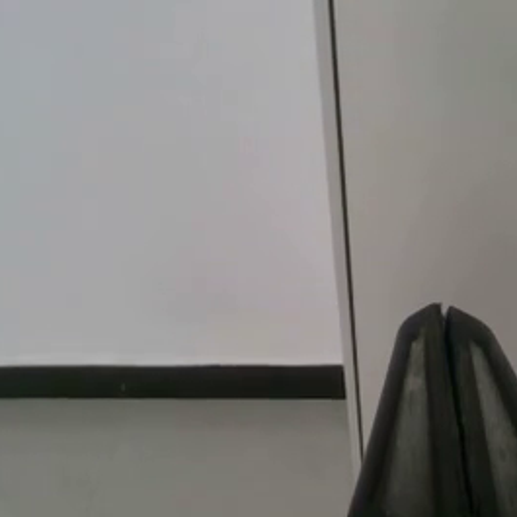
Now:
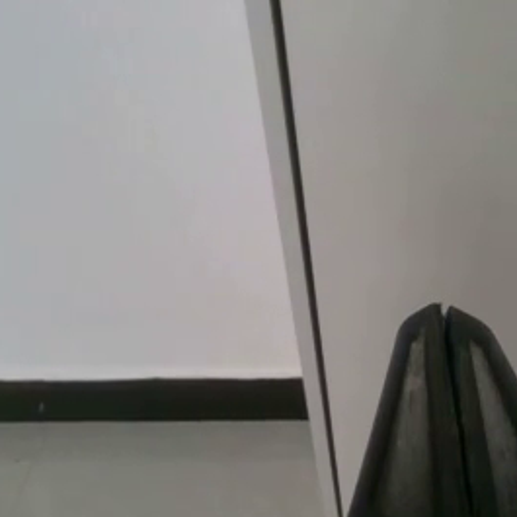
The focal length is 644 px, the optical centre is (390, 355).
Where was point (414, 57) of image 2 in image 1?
[424, 191]
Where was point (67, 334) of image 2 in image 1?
[153, 329]
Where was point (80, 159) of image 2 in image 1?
[180, 204]
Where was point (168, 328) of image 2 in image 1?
[231, 326]
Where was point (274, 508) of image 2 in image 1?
[309, 463]
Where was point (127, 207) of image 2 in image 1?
[210, 238]
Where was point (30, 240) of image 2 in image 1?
[135, 260]
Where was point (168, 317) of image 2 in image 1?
[232, 317]
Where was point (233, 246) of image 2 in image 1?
[285, 266]
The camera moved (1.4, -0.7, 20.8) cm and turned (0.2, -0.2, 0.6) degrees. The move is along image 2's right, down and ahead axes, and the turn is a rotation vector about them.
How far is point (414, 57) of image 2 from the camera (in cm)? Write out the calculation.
In image 1: (424, 191)
Lens distortion: small
With the camera's turn undone = (424, 191) rotated by (-0.2, 0.2, -0.6) degrees = (425, 193)
Disparity in y = 193 - 57 = 136 px
Pixels from centre = 193 - 355 = -162 px
Depth = (focal length * move down - pixels from centre * move ahead) / disparity = (644 * (-0.7) - (-162) * 20.8) / 136 = (-450.8 - (-3369.6)) / 136 = 2918.8 / 136 = 21.5 cm
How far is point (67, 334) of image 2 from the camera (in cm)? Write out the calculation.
In image 1: (153, 329)
Lens distortion: small
With the camera's turn undone = (153, 329) rotated by (-0.2, 0.2, -0.6) degrees = (155, 334)
Disparity in x = 155 - 67 = 88 px
Pixels from centre = 155 - 390 = -235 px
Depth = (focal length * move right - pixels from centre * move ahead) / disparity = (644 * 1.4 - (-235) * 20.8) / 88 = (901.6 - (-4888)) / 88 = 5789.6 / 88 = 65.8 cm
